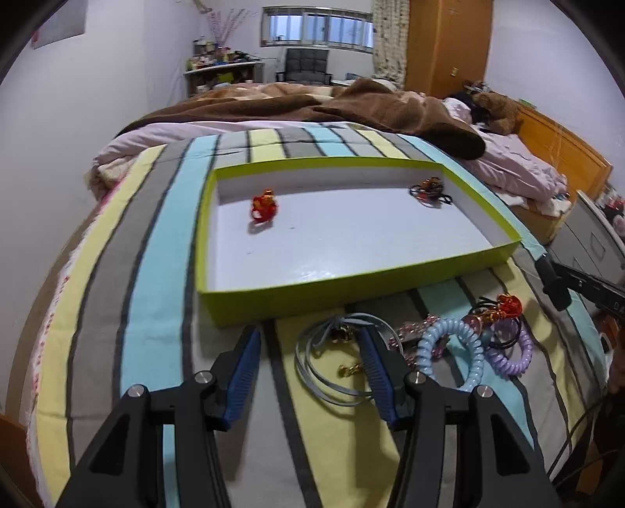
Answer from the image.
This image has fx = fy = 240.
> If the red ornament and the red knot charm exchange spots in this image, where does the red ornament sit relative to the red knot charm, right or left?
Right
> Were both items moved onto the same ray from the camera without changing their distances, which would be the occluder, the red ornament or the red knot charm?
The red knot charm
> If crop_x is updated from the red knot charm's center x to the red ornament's center x, does the crop move toward the left or right?
Left
> A rope from the camera is just long enough to reach the red knot charm. Would it reach the red ornament too?
No
> After a quarter turn clockwise of the image, which of the red knot charm or the red ornament lies closer to the right edge?
The red ornament
